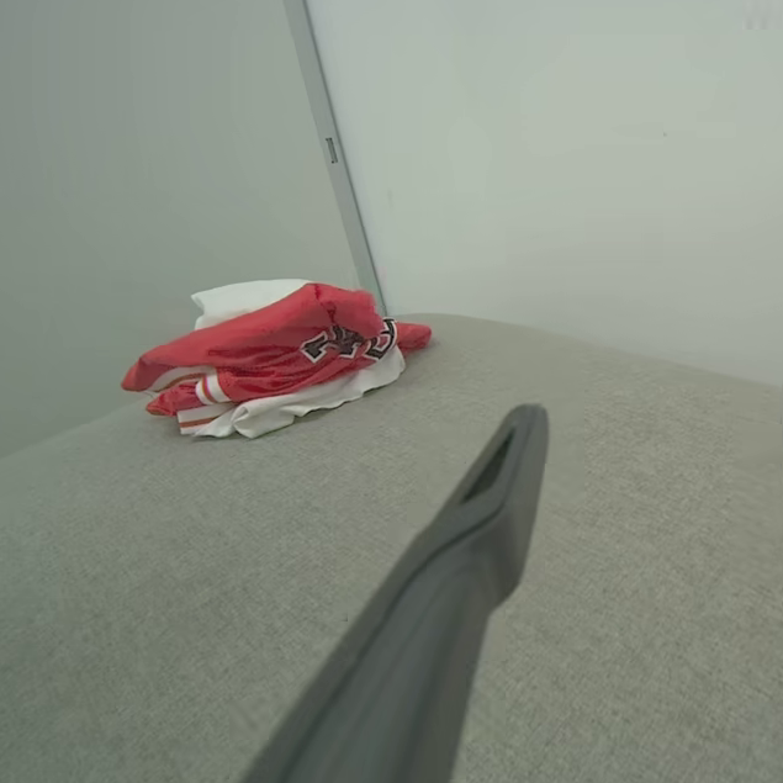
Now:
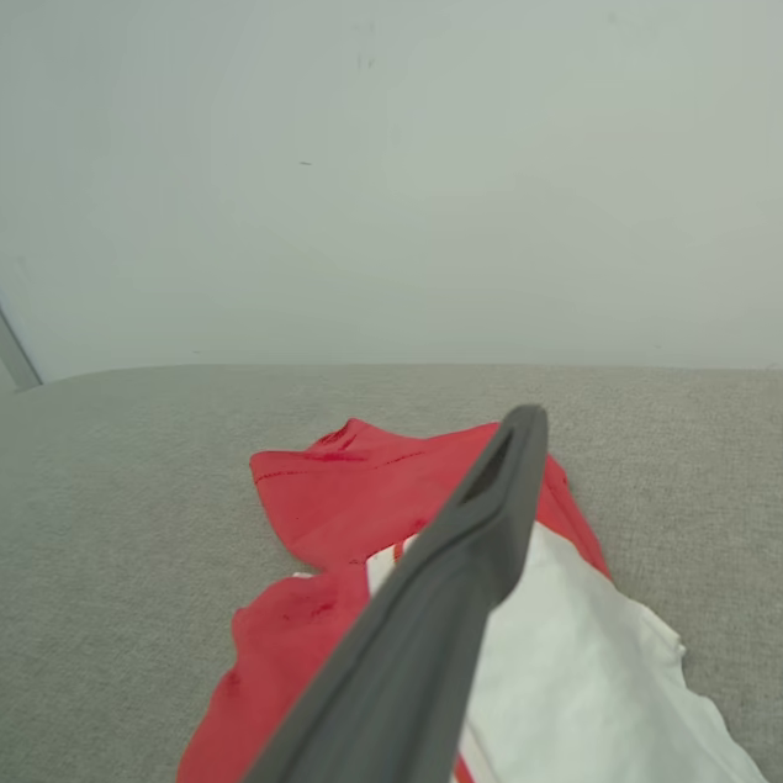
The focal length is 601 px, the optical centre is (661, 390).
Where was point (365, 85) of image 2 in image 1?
[752, 50]
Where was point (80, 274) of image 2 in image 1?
[435, 215]
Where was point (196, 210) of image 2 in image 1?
[546, 169]
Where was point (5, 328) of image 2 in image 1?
[367, 251]
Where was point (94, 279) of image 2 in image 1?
[445, 221]
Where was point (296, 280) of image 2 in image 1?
[622, 254]
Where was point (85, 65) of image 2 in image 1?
[478, 15]
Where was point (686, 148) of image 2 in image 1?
out of view
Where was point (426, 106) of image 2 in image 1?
out of view
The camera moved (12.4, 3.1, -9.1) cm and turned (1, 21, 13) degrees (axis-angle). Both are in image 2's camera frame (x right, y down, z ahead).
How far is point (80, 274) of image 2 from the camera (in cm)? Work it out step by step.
Match in image 1: (435, 215)
Lens distortion: too large to triangulate
Depth ≈ 80.3 cm
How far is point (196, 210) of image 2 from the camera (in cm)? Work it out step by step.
Match in image 1: (546, 169)
Lens distortion: too large to triangulate
Depth ≈ 72.2 cm
